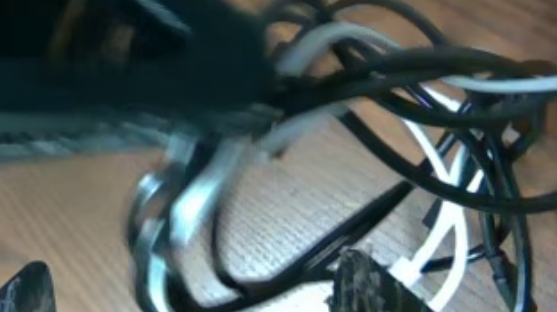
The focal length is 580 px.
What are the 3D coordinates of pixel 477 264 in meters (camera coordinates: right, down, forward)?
(0.080, 0.044, 0.260)

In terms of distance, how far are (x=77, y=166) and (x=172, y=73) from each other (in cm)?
29.3

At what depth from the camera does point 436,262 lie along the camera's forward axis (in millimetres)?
266

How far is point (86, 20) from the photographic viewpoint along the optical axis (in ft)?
0.339

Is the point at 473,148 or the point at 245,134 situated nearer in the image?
the point at 245,134

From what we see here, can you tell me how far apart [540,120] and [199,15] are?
0.634 feet

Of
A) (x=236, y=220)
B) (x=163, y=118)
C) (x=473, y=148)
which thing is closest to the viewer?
(x=163, y=118)

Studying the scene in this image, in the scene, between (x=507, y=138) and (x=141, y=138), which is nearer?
(x=141, y=138)

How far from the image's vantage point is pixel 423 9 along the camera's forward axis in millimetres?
272

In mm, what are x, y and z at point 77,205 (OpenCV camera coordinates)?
(-130, 33, 363)

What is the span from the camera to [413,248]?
0.889 ft

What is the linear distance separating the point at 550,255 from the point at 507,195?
0.031m

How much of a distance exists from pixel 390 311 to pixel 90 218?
11.96 inches

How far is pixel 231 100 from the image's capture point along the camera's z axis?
9.5cm

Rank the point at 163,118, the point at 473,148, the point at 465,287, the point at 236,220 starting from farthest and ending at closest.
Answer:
the point at 236,220 > the point at 465,287 > the point at 473,148 > the point at 163,118

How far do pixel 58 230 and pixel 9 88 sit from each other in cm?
30.6

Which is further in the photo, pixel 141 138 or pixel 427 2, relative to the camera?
pixel 427 2

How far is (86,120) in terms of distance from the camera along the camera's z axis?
0.304ft

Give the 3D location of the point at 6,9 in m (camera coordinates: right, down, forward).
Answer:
(-0.050, -0.027, 0.099)

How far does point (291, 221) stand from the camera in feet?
0.974

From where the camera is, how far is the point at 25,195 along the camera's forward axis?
0.386 metres

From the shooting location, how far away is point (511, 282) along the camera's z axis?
9.92 inches
